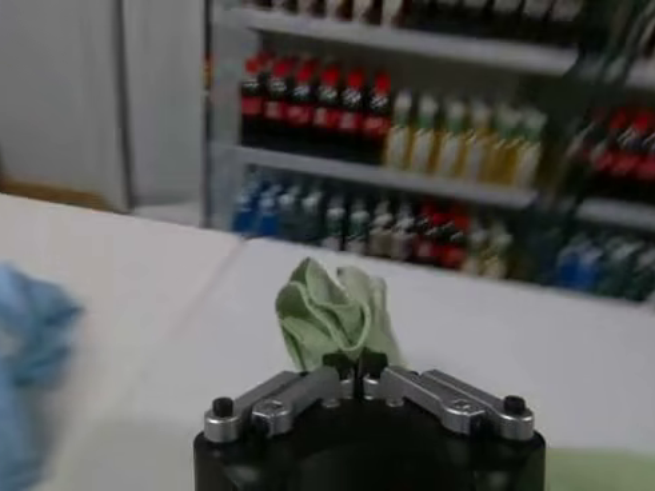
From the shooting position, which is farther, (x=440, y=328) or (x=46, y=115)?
(x=46, y=115)

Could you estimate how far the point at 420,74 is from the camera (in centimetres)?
143.2

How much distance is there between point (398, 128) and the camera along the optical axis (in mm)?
1229

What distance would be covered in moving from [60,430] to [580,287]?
4.540 feet

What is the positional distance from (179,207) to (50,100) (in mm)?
712

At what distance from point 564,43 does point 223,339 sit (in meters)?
1.18

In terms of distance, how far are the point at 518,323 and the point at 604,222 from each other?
45.95 inches

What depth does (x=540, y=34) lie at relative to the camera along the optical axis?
1.14 meters

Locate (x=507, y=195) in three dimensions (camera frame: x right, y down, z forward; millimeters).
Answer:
(505, -139, 1234)

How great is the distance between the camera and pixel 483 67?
4.598 feet

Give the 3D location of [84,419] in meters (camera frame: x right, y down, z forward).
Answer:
(-0.183, 0.131, 0.326)

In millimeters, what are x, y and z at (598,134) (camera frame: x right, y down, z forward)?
(666, -273, 1079)

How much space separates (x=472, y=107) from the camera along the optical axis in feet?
4.08

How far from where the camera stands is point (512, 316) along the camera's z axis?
20.65 inches

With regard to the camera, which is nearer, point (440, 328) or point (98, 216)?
point (440, 328)

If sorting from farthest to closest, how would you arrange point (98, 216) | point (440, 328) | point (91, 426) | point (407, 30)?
1. point (407, 30)
2. point (98, 216)
3. point (440, 328)
4. point (91, 426)

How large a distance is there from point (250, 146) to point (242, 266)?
814mm

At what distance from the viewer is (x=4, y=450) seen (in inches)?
10.98

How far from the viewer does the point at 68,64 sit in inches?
72.96

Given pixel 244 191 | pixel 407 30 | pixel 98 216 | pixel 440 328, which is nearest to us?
pixel 440 328

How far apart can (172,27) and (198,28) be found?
112mm

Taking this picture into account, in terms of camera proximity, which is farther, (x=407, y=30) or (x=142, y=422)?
(x=407, y=30)

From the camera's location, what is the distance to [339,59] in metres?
1.44
